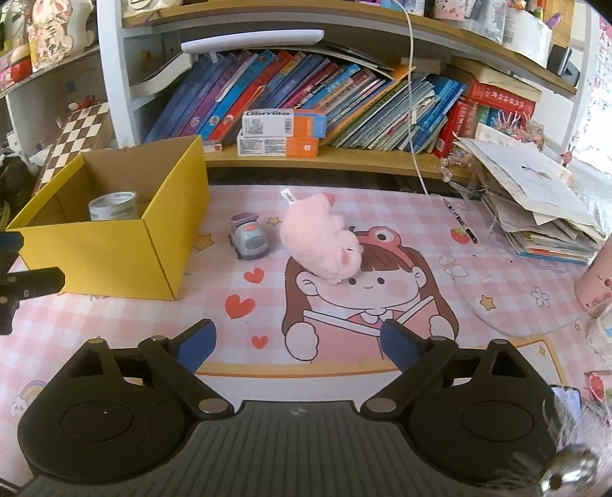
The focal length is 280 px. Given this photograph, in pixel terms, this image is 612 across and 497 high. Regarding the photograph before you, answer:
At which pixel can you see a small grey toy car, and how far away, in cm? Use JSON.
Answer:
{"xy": [247, 241], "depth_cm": 34.0}

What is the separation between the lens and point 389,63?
0.496m

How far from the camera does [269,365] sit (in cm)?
26.0

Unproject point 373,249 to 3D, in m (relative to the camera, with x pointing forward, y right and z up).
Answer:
(0.386, 0.107, 0.007)

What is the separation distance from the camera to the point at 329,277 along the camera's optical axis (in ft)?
1.062

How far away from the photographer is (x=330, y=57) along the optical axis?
420mm

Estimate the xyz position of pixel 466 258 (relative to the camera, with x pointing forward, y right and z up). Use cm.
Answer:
(37.9, 25.9, -0.6)

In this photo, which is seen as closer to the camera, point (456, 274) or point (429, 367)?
point (429, 367)

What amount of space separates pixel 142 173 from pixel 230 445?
473mm

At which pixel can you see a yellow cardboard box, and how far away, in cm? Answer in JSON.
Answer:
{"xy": [114, 256], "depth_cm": 25.5}

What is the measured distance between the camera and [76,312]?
0.919 ft

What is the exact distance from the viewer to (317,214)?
0.321 m

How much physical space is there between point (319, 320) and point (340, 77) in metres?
0.415

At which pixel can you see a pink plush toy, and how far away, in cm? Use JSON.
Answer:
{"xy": [321, 239], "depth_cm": 31.4}

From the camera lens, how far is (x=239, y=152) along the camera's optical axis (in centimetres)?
48.7

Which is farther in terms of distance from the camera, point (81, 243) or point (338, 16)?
point (338, 16)

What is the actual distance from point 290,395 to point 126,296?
22.4 centimetres

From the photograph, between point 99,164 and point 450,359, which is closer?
point 450,359

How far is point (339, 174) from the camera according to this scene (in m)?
0.562

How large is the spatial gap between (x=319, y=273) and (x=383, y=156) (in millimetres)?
324
